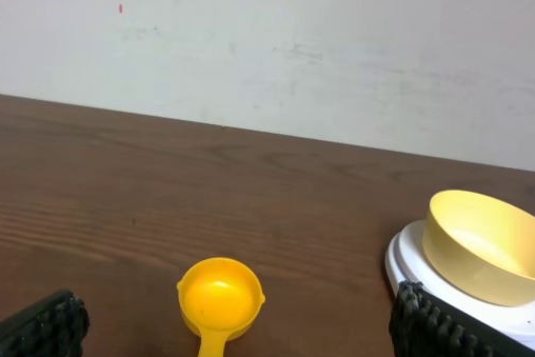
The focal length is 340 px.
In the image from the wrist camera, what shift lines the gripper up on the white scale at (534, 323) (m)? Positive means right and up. [0.241, -0.148]
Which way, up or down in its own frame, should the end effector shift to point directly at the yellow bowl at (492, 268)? down
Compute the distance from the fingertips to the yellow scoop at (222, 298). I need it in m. 0.196
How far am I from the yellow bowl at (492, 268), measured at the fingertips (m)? 0.253
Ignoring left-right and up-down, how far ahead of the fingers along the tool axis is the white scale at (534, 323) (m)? 0.130
